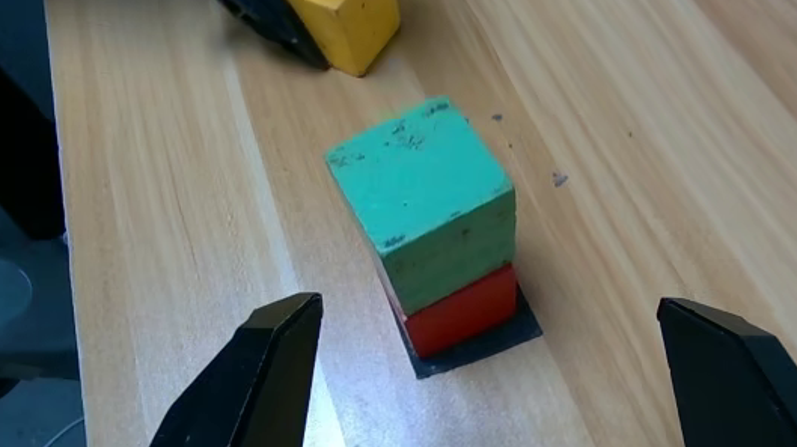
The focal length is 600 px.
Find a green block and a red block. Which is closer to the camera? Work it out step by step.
Green block: pixel (430, 196), depth: about 16.4 cm
Red block: pixel (484, 303), depth: about 20.5 cm
Compare the depths: 16.4 < 20.5
Closer: green block
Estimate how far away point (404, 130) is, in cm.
17.8
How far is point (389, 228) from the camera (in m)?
0.160
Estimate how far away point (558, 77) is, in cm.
27.4
